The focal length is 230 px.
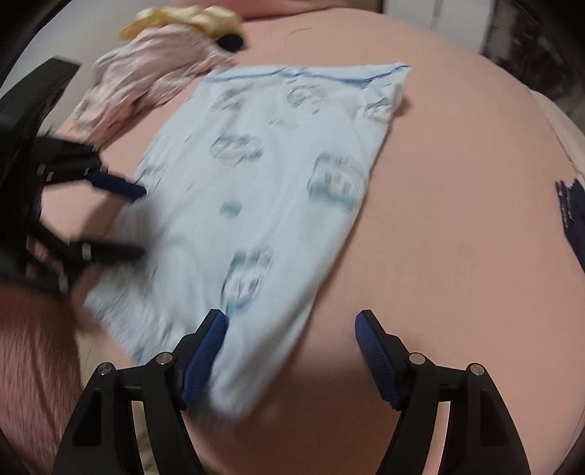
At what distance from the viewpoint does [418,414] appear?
4.5 centimetres

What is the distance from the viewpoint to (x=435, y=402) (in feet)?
0.16

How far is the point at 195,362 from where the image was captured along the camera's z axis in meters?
0.07

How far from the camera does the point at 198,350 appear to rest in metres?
0.07

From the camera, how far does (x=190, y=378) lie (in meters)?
0.06
